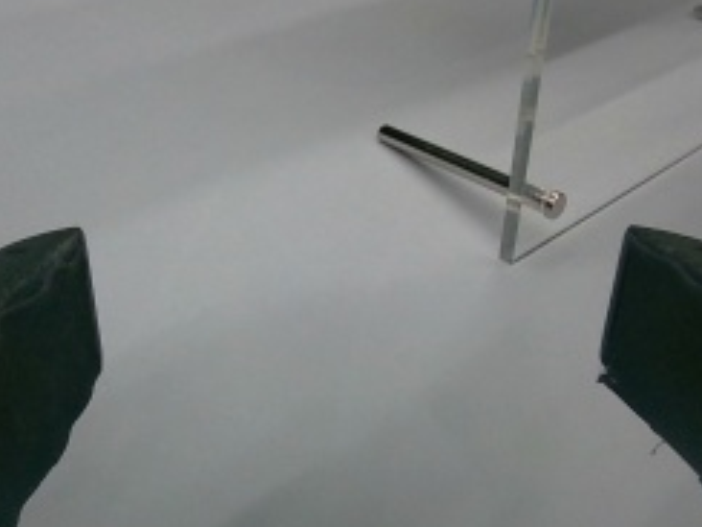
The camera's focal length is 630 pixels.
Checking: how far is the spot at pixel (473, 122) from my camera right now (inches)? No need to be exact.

That's 9in.

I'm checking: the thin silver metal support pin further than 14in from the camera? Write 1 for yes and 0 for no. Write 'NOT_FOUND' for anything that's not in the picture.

0

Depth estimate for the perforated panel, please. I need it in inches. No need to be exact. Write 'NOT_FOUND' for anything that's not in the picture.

NOT_FOUND

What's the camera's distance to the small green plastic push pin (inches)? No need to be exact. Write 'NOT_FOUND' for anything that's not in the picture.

NOT_FOUND

